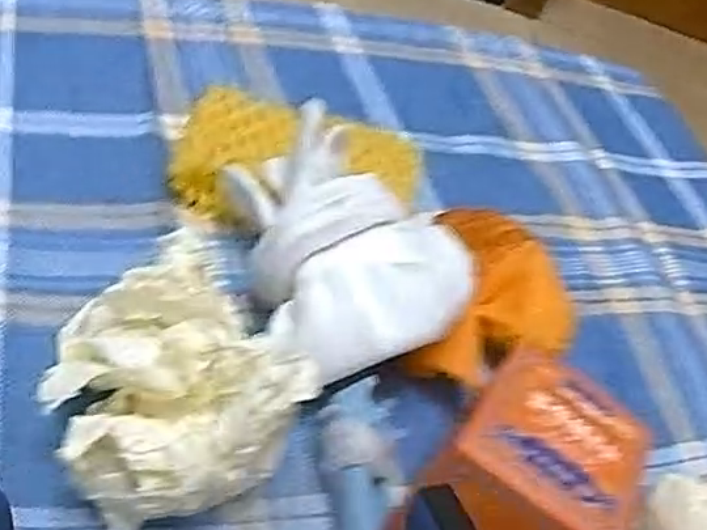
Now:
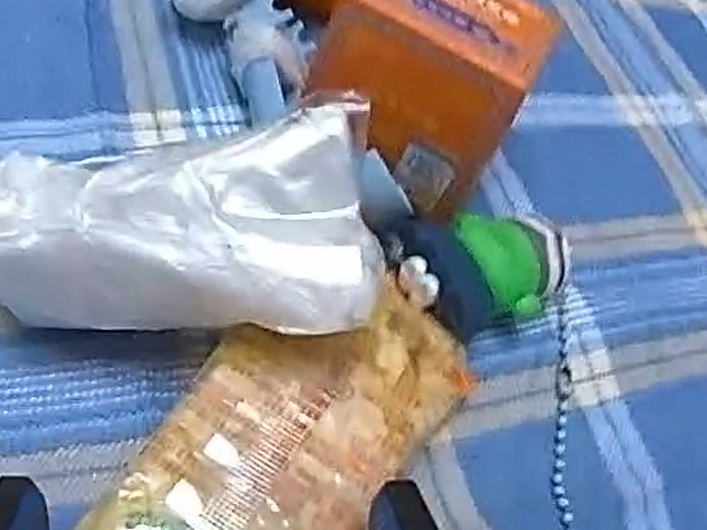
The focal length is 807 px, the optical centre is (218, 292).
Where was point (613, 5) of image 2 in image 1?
[681, 325]
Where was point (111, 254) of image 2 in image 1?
out of view
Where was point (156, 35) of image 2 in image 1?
hidden
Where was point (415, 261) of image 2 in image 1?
out of view
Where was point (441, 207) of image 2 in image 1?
out of view
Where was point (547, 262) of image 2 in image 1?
out of view
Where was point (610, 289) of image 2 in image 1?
out of view
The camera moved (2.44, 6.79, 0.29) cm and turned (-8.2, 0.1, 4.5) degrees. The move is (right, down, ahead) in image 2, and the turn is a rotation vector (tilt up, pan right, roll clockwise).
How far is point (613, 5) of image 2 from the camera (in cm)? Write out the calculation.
Same point in image 1: (681, 325)
Lens distortion: too large to triangulate
Depth by eye ≈ 26.3 cm
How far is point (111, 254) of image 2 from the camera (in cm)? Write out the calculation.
Same point in image 1: out of view, so can't triangulate
Depth by eye ≈ 13.1 cm
